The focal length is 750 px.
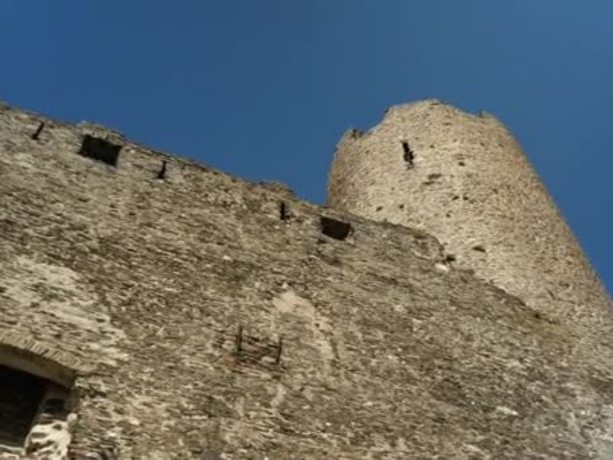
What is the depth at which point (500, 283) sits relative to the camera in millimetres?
9358

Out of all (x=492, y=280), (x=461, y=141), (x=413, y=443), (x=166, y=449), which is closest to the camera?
(x=166, y=449)

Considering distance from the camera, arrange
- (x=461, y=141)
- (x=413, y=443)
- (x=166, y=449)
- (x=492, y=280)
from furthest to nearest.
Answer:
(x=461, y=141) → (x=492, y=280) → (x=413, y=443) → (x=166, y=449)

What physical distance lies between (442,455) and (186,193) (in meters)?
3.81

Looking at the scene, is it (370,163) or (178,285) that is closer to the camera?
(178,285)

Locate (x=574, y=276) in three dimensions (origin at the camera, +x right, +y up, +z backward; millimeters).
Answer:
(3569, -618, -9857)

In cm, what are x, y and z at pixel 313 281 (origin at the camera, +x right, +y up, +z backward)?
(8, -54, -779)

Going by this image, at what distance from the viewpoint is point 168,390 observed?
235 inches

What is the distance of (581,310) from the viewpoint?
9300 millimetres

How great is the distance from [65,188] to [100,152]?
1.00m

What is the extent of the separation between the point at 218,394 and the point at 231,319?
927 millimetres

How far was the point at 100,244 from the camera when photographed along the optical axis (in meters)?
6.95

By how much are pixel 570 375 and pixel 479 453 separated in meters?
2.02

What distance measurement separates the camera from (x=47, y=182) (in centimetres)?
735

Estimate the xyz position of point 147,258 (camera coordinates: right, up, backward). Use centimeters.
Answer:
(-147, -27, -706)

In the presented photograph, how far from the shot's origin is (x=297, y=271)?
7819 millimetres

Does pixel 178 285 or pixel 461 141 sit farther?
pixel 461 141

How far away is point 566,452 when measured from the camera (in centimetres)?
718

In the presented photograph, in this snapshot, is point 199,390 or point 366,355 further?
point 366,355

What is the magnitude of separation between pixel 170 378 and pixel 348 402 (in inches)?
63.6

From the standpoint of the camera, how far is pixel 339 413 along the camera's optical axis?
651cm

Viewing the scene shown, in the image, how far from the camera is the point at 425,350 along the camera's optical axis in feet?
25.1

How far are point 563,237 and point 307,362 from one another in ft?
17.8
